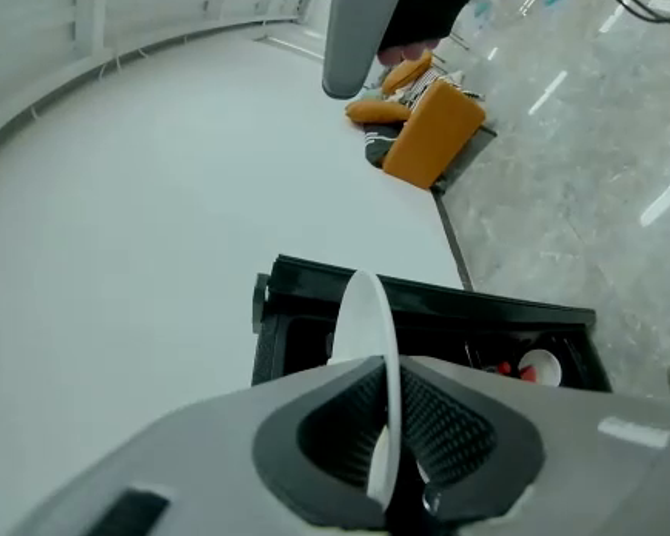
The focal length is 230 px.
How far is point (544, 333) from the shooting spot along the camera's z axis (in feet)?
1.588

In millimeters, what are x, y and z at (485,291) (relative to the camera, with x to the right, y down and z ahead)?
(806, 145, 1088)

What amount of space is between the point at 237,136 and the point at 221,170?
32.3 centimetres

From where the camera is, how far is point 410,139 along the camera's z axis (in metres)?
1.234

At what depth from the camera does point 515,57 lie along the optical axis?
0.917 meters

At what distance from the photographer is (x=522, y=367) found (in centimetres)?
57.1

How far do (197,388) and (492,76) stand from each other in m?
2.381

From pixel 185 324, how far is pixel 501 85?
2.150m

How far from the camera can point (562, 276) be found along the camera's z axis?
683 mm

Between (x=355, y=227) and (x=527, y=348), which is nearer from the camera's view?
(x=527, y=348)

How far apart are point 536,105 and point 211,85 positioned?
2155mm

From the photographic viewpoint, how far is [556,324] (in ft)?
1.464

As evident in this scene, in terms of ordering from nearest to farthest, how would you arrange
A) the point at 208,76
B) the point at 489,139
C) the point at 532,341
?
1. the point at 532,341
2. the point at 489,139
3. the point at 208,76

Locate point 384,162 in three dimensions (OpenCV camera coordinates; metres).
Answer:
(0.318, -0.716, 1.445)

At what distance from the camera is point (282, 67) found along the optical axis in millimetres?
2020

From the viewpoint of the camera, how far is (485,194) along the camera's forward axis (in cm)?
116.8

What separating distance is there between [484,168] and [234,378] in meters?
1.640

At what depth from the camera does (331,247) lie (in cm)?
98.5

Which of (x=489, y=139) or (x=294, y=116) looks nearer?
(x=489, y=139)

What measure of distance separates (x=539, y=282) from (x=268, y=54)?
11.237 ft

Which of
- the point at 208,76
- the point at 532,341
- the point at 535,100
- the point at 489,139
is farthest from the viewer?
the point at 208,76

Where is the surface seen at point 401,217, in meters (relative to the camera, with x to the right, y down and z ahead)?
(0.380, -0.290, 1.282)

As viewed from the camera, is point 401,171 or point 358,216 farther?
point 401,171
